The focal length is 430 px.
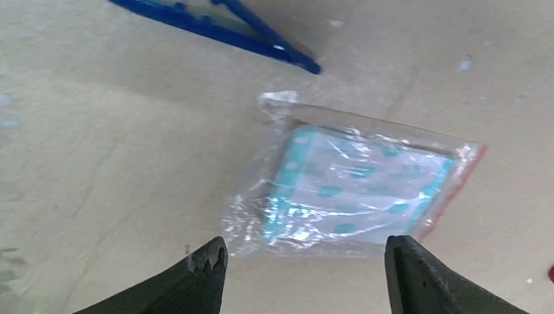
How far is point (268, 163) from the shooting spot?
0.675 feet

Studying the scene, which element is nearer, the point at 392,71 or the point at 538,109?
the point at 392,71

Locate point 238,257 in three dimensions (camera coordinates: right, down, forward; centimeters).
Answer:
(-2.0, 5.6, 24.3)

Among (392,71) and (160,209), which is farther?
(160,209)

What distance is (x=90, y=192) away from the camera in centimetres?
20.4

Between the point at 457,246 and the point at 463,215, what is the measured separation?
30mm

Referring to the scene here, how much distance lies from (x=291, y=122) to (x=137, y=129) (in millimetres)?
63

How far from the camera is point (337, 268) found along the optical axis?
0.859ft

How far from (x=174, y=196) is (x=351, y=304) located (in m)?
0.15

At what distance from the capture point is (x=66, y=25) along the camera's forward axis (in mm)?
159

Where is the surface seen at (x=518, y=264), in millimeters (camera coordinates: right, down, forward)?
(173, 77, 288)

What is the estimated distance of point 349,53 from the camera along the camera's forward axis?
6.92 inches

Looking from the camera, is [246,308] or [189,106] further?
[246,308]

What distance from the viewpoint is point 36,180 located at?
0.20 meters

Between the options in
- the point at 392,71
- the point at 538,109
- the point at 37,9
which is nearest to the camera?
the point at 37,9

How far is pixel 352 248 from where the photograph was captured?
25.3 centimetres

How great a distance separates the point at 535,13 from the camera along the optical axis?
0.17m

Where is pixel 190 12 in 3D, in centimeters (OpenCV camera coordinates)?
(-3.0, -5.1, 16.0)

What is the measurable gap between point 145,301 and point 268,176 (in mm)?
122

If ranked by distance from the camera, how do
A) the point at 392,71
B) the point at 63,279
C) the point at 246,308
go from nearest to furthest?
the point at 392,71
the point at 63,279
the point at 246,308

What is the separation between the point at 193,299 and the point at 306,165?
107 mm

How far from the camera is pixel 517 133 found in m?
0.21
